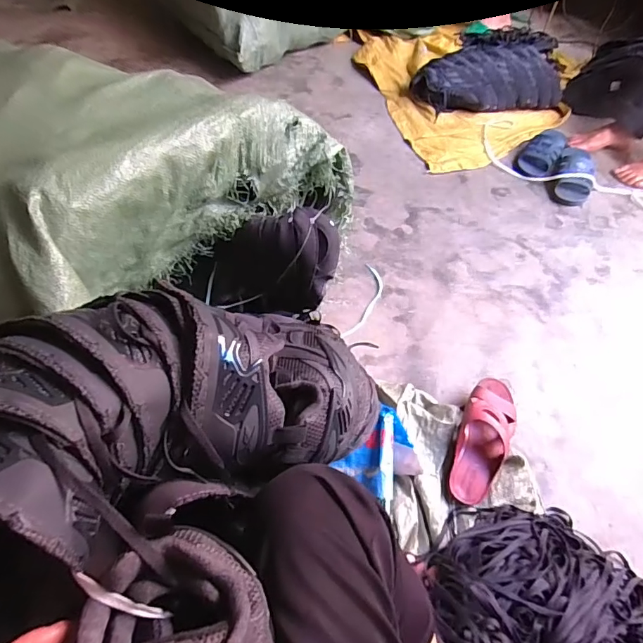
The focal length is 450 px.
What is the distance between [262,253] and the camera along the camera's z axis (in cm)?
78.1

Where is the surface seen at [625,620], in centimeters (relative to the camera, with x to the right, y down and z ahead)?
(41.8, 41.1, 61.8)

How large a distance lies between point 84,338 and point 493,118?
1.516 meters

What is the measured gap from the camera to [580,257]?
1.123 m

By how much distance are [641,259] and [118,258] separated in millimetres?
1210

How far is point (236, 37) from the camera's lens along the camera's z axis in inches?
59.20

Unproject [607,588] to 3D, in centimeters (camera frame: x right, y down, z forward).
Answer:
(41.3, 38.5, 64.8)

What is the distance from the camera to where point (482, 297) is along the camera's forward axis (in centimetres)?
107.0

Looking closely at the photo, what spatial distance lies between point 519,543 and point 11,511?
0.683 meters

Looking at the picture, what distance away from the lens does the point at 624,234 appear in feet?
3.867

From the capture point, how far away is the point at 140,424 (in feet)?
1.088

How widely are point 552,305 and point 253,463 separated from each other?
33.43 inches

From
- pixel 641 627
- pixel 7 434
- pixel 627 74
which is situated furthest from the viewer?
pixel 627 74

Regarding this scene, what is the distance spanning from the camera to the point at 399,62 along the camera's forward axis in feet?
5.611

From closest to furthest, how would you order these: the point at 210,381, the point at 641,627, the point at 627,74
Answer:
the point at 210,381, the point at 641,627, the point at 627,74

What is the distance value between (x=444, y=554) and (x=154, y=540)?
0.554 metres

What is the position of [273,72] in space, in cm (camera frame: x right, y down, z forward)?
(-17.8, -92.2, 166.1)

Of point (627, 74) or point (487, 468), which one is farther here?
point (627, 74)

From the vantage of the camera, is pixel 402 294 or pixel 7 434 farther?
pixel 402 294

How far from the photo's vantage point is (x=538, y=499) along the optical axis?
0.767m

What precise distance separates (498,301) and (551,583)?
0.599 m

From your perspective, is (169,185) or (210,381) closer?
(210,381)

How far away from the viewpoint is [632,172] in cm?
131.6
